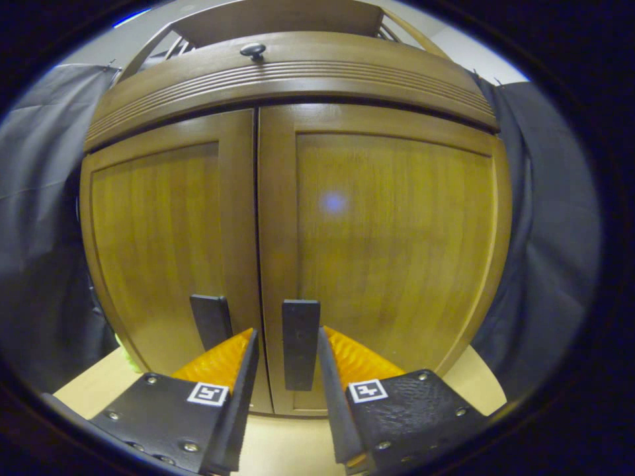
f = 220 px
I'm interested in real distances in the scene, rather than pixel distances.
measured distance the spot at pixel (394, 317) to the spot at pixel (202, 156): 9.4 in
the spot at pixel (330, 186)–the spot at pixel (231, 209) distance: 3.1 in
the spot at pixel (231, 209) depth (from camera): 6.1 in
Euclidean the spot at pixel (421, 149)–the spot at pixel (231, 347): 8.6 in
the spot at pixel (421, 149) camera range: 5.9 in
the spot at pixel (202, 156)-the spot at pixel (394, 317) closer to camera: the spot at pixel (202, 156)
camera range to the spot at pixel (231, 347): 4.2 in
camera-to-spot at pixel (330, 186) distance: 6.1 in
